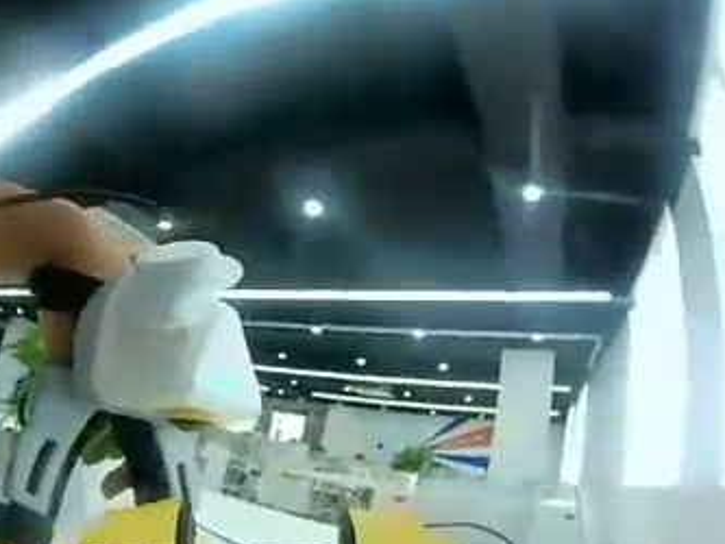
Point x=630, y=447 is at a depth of 327cm.
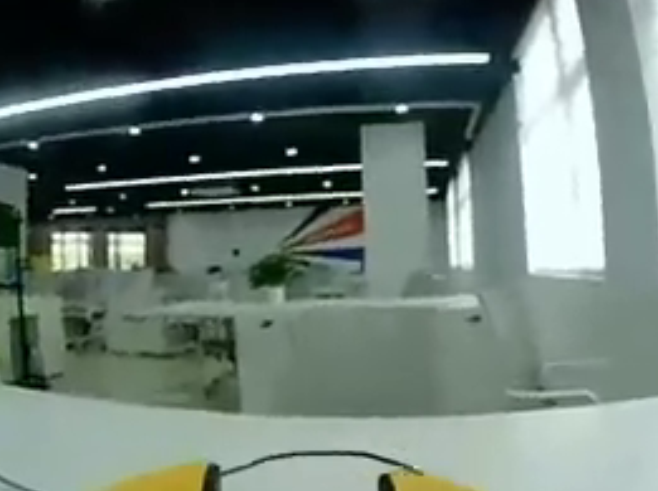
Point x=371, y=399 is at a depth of 149cm.
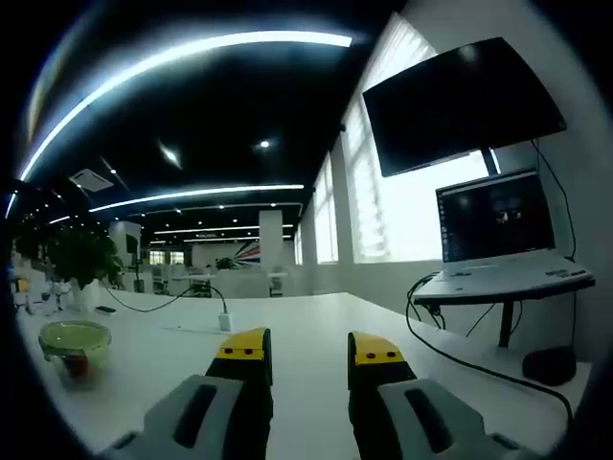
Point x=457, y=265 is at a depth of 45cm.
